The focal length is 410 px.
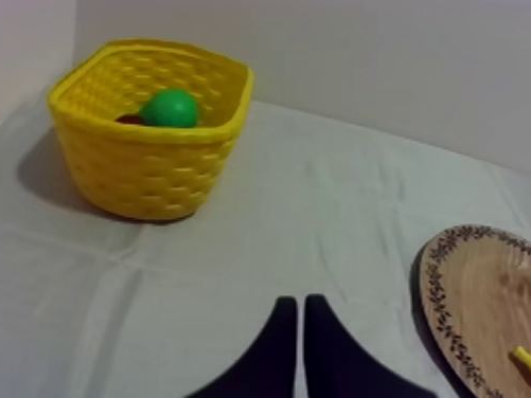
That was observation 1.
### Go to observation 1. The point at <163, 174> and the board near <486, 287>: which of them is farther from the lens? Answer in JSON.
{"answer": "board near <486, 287>"}

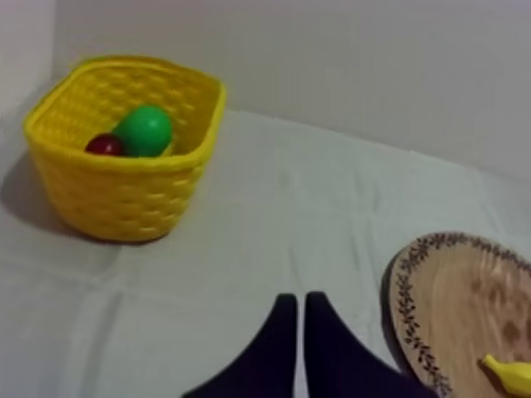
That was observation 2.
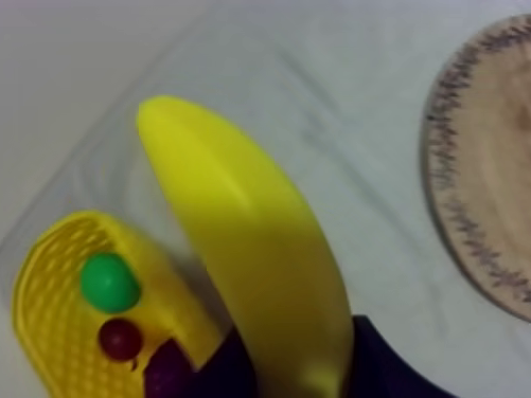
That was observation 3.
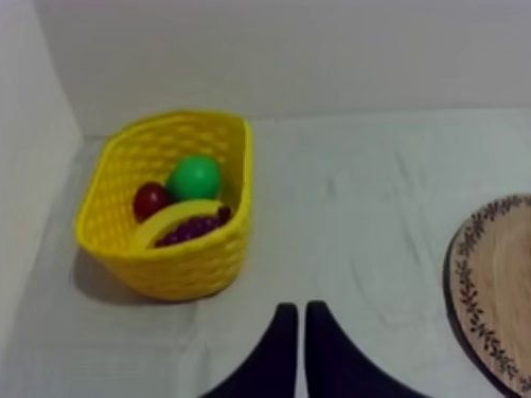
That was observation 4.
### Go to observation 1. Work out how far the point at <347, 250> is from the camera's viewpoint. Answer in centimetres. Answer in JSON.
{"answer_cm": 40.2}

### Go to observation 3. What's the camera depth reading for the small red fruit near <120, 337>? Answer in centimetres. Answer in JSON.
{"answer_cm": 40.0}

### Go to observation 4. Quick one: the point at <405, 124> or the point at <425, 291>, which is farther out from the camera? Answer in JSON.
{"answer": "point at <405, 124>"}

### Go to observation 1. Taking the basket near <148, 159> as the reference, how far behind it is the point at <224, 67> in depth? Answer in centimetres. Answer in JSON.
{"answer_cm": 15.9}

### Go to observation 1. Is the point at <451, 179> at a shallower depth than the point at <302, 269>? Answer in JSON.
{"answer": false}

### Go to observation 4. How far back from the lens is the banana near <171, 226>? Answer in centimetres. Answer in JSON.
{"answer_cm": 45.0}

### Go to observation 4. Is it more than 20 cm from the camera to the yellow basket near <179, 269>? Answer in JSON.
{"answer": true}

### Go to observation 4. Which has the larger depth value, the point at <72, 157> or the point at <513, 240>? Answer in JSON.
{"answer": "point at <72, 157>"}

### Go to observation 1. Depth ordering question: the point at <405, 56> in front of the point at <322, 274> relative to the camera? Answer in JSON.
{"answer": false}

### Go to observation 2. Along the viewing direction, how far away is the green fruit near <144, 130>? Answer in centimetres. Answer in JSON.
{"answer_cm": 44.4}

